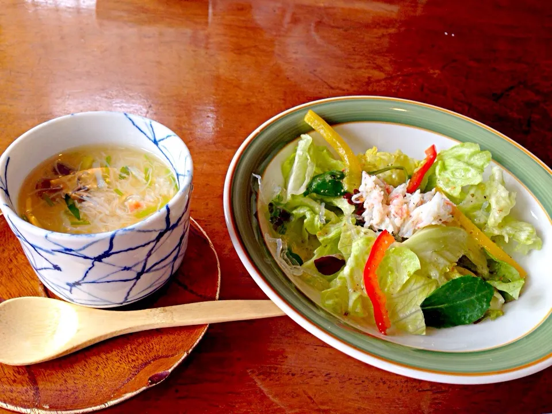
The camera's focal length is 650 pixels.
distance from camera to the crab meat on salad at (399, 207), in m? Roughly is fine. 0.33 m.
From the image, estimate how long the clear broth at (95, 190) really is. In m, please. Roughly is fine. 0.07 m.
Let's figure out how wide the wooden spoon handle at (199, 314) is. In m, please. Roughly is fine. 0.01 m.
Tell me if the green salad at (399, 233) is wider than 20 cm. Nope.
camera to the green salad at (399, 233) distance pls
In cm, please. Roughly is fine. 33 cm.
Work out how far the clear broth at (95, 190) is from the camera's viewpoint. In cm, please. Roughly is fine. 29 cm.
